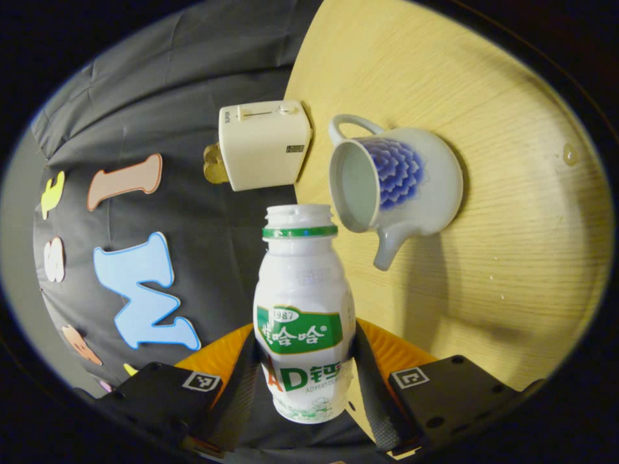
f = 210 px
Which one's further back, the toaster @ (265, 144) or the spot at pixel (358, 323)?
The toaster @ (265, 144).

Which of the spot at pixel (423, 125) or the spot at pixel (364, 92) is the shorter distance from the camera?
The spot at pixel (423, 125).

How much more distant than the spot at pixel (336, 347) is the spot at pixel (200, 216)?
Around 415 mm.

